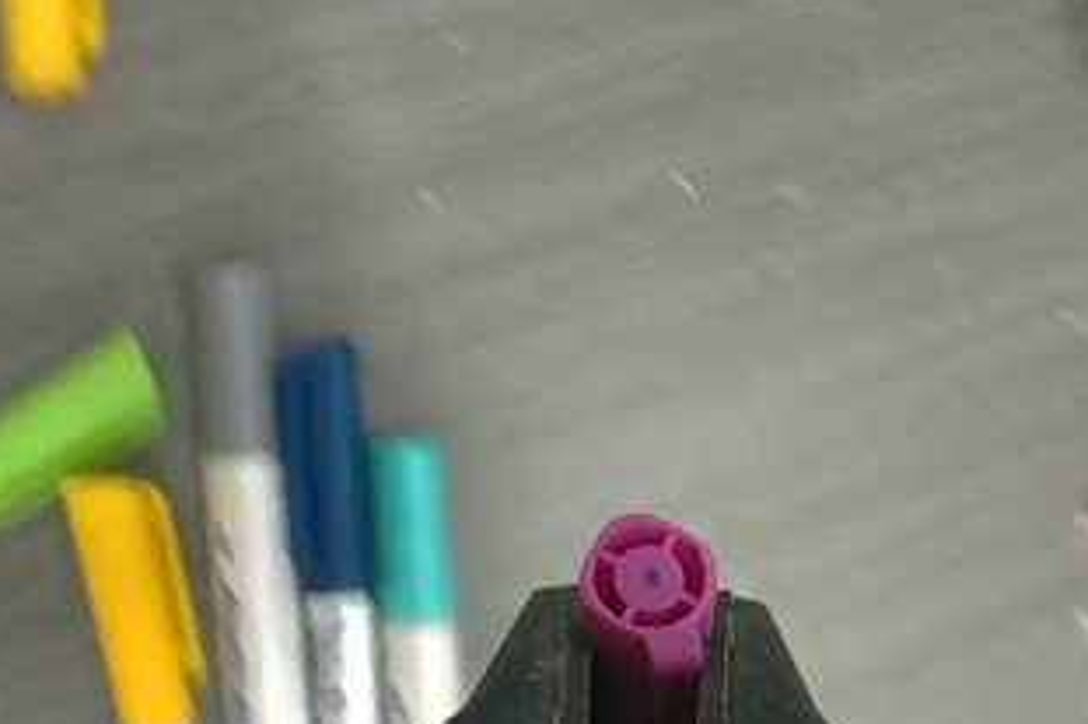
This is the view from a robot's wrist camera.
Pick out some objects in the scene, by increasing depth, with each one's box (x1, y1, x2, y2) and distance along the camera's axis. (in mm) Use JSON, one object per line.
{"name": "blue marker cap", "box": [276, 339, 374, 591], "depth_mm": 218}
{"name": "blue marker cap", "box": [371, 437, 455, 626], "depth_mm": 224}

